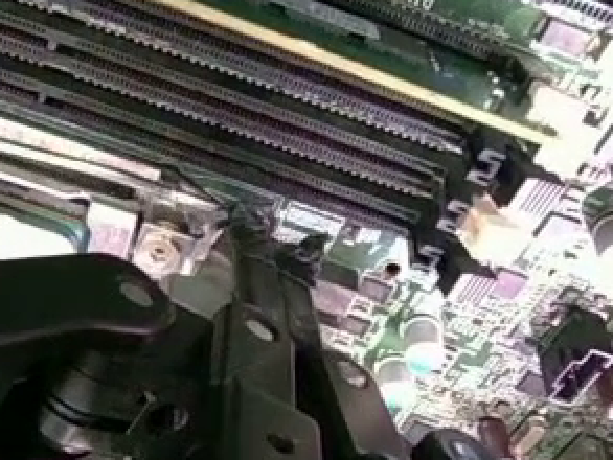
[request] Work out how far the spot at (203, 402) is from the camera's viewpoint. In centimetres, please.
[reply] 9.8 centimetres from the camera.
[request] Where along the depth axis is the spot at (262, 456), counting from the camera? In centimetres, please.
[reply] Approximately 8.5 centimetres.
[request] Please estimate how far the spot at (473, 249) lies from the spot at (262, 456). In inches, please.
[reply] Around 2.8 inches.
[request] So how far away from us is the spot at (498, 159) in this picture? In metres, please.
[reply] The depth is 0.137 metres.
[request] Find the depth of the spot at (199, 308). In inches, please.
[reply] Somewhere near 5.0 inches.
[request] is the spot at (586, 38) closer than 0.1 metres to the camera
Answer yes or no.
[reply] No.
